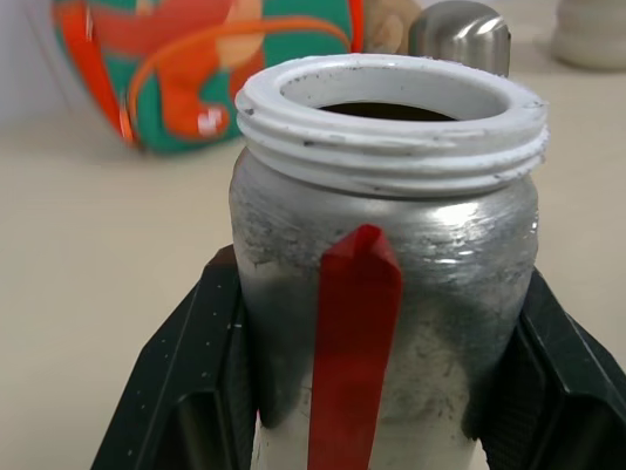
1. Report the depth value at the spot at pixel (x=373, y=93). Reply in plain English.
It's about 0.076 meters away.
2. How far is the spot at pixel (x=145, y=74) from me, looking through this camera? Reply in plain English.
Its depth is about 0.366 meters.
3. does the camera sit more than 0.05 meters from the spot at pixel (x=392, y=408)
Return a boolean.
true
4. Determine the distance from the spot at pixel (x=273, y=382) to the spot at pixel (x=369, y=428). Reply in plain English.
My estimate is 0.015 meters.
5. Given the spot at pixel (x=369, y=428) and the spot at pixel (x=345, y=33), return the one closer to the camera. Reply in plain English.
The spot at pixel (x=369, y=428) is closer to the camera.
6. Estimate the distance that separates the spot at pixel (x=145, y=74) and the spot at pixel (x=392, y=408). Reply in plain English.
They're about 0.367 meters apart.
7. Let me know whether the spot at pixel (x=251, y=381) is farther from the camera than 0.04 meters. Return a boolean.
true
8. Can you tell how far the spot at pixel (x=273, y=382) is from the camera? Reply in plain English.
Looks like 0.070 meters.
